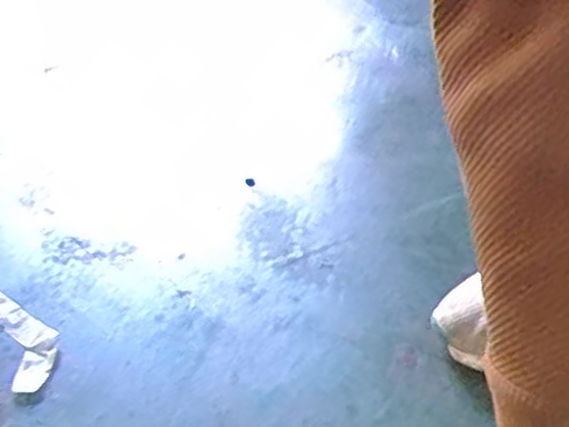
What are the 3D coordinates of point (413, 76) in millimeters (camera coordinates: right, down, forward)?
(177, -189, 1049)

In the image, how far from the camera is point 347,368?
0.634 metres

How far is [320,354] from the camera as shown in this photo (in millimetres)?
651

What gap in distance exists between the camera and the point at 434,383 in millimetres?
611

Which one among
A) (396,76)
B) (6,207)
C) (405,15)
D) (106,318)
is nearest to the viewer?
(106,318)

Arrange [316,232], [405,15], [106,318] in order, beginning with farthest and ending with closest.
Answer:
1. [405,15]
2. [316,232]
3. [106,318]

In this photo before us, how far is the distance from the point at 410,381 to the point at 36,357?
0.331 meters

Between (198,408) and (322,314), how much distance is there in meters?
0.148

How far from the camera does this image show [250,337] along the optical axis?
67.3 cm

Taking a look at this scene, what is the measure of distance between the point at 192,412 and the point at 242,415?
1.63 inches

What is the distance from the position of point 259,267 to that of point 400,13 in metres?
0.628

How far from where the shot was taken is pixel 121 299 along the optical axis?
0.724 metres

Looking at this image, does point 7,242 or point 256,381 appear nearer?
point 256,381

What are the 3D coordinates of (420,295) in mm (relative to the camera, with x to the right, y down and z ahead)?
(124, 75, 696)

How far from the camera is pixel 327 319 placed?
2.259 ft

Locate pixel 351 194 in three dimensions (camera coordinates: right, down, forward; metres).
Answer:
(0.075, -0.021, 0.846)

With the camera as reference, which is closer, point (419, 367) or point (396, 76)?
point (419, 367)

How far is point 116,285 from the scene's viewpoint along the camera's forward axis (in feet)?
2.430

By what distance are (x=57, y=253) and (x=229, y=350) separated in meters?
0.250

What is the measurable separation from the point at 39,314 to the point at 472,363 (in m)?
0.402

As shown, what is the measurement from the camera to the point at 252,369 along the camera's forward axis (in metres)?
0.644

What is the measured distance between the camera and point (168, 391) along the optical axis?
633mm

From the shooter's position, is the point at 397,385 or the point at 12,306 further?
the point at 12,306
